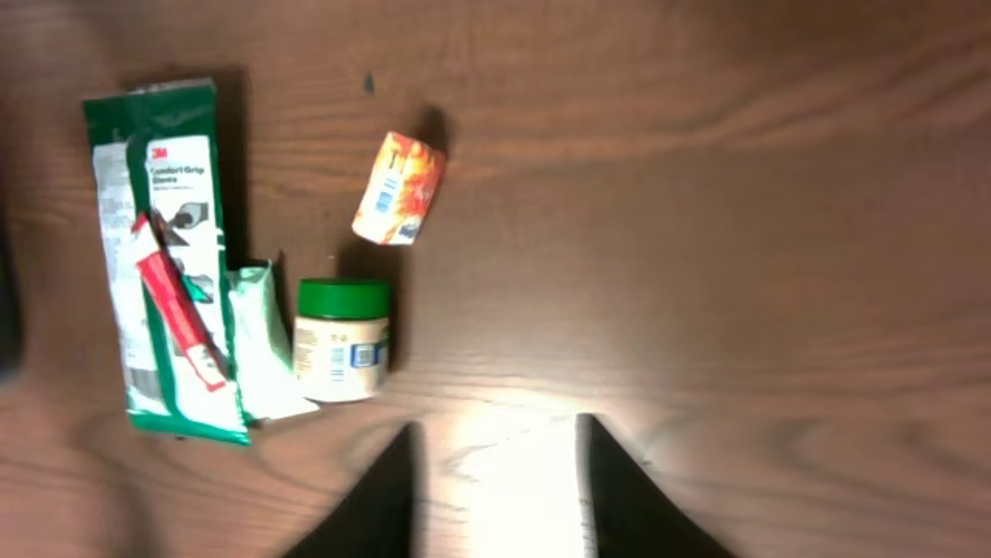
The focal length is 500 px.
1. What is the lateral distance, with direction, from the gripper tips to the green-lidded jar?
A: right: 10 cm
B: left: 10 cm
B
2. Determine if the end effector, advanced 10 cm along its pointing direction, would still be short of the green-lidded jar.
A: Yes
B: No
A
